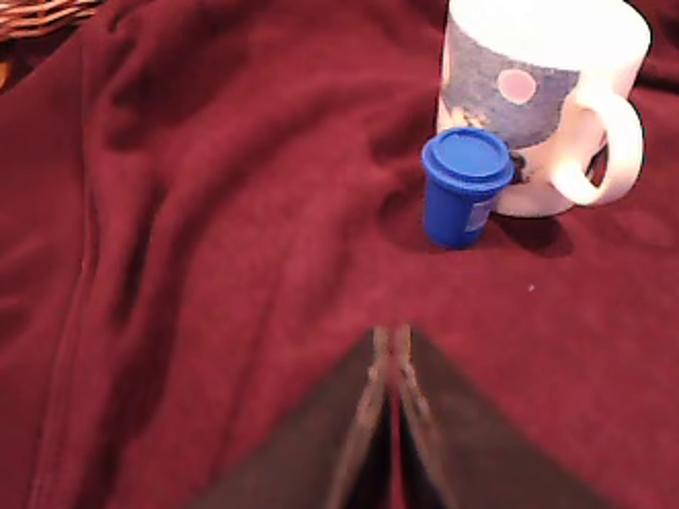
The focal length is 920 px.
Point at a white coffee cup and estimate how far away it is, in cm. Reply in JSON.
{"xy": [544, 52], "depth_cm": 36.4}
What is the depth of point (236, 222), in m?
0.374
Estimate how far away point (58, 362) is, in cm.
30.2
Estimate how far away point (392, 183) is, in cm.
40.2
